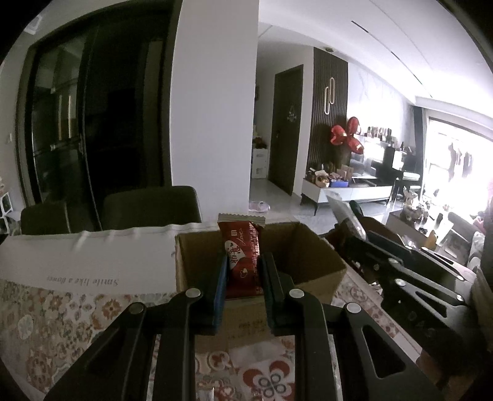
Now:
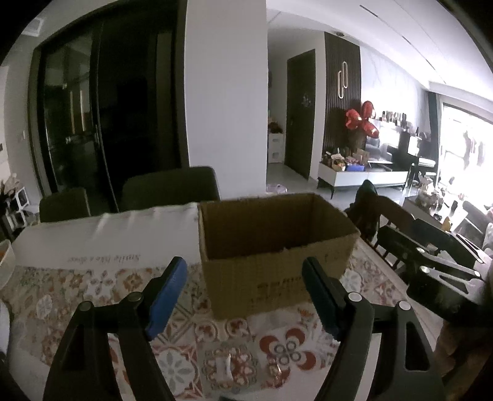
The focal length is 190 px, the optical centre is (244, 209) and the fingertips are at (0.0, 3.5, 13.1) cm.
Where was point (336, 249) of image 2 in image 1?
[323, 286]
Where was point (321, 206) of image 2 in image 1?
[305, 235]
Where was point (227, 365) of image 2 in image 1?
[211, 398]
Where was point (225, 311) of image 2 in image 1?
[206, 344]
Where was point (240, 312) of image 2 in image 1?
[221, 345]
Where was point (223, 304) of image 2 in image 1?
[204, 337]
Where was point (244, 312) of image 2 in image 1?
[226, 344]
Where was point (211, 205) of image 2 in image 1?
[189, 235]
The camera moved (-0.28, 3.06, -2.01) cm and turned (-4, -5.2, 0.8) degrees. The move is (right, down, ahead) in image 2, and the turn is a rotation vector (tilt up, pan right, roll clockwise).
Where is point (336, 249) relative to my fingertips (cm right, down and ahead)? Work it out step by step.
Same point in image 1: (323, 286)
Lens distortion: too large to triangulate
Estimated depth ≈ 24.3 cm
Right of the camera ≈ 13.2 cm
Down from the camera ≈ 5.6 cm
Offset = (right, down, depth) - fingertips = (13.2, 5.6, 24.3) - (0.0, 3.5, 13.1) = (13.2, 2.1, 11.2) cm
Between the fingers? no
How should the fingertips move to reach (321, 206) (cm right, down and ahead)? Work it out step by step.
Same point in image 1: (305, 235)
Lens distortion: too large to triangulate
Estimated depth ≈ 34.8 cm
Right of the camera ≈ 15.0 cm
Down from the camera ≈ -0.6 cm
Offset = (right, down, depth) - fingertips = (15.0, -0.6, 34.8) - (0.0, 3.5, 13.1) = (15.0, -4.1, 21.7) cm
Between the fingers? no
